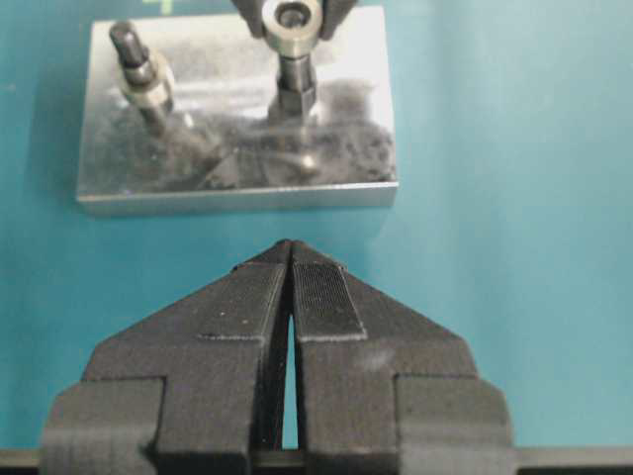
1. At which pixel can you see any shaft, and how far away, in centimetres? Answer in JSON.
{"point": [297, 86], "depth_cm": 27}
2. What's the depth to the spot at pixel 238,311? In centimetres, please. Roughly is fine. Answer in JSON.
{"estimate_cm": 10}
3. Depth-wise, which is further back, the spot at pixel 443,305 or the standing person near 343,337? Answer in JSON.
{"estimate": null}
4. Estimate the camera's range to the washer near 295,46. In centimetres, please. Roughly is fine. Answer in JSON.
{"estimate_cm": 23}
